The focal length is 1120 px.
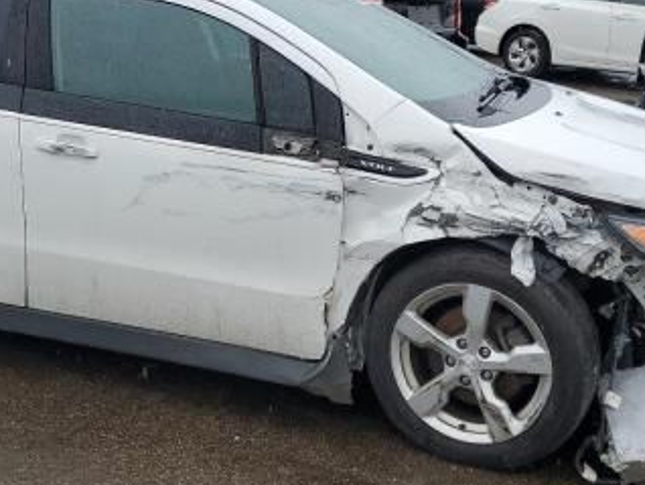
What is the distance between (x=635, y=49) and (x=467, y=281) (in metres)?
10.7

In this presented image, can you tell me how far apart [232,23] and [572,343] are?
1.56 meters

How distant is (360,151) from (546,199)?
61 cm

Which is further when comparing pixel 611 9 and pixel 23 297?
pixel 611 9

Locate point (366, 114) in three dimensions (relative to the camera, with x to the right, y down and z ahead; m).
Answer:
(0.14, -0.42, 3.66)

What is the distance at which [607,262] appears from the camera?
137 inches

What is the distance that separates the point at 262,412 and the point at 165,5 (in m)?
1.53

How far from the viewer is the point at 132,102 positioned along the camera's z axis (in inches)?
153

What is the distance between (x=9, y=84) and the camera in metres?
4.01

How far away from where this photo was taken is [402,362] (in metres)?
3.74

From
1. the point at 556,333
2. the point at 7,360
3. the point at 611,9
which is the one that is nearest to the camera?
the point at 556,333

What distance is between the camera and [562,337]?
3.50m

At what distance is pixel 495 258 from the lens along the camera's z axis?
3.55m

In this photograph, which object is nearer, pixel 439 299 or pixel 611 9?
pixel 439 299

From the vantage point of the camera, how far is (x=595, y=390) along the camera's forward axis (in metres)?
3.58

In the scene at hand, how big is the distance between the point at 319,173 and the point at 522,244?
2.25ft

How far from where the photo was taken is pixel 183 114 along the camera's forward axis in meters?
3.82

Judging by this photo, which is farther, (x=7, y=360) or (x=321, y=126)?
(x=7, y=360)

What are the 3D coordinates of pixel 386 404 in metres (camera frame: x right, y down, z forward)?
(0.21, 0.55, 3.82)

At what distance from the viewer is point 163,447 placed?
3.83m

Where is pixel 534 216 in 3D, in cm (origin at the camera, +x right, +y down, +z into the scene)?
(65, -8, 351)

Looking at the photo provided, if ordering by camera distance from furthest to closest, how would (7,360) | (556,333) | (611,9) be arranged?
(611,9) → (7,360) → (556,333)

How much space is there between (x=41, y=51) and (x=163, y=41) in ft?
1.55
